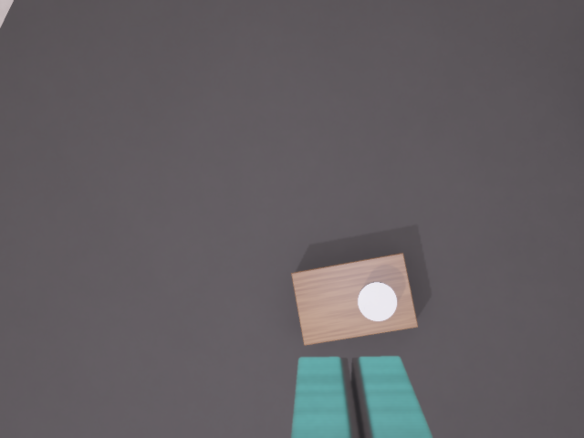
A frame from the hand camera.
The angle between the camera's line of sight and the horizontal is 81 degrees.
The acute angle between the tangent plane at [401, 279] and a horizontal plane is 0 degrees.
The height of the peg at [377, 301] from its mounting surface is 0.012 meters.
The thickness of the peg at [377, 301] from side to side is 0.025 meters.
